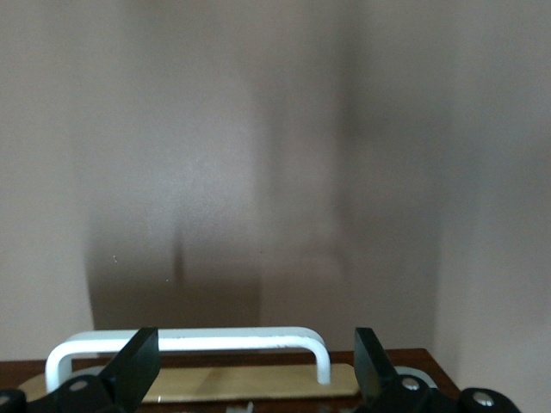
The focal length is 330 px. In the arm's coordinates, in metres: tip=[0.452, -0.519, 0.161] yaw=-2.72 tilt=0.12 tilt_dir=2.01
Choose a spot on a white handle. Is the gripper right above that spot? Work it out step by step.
White handle: at (251, 337)
Spot straight below the gripper: (267, 237)
Error right in the image ≈ -0.005 m
Error up in the image ≈ -0.019 m
Image right, in the arm's axes = (cos(yaw), sin(yaw)) = (cos(-2.72), sin(-2.72)) = (-0.912, -0.409)
Image up, in the arm's axes = (-sin(yaw), cos(yaw)) = (0.409, -0.912)
Move = error right × image right + error up × image up = -0.005 × (-0.912, -0.409) + (-0.019) × (0.409, -0.912) = (-0.003, 0.019) m
Target = tip + move = (0.452, -0.519) + (-0.003, 0.019) = (0.449, -0.500) m
Distance to move = √((-0.003)² + 0.019²) = 0.019 m
Lined up (within 0.02 m)? 0.019 < 0.02, so yes
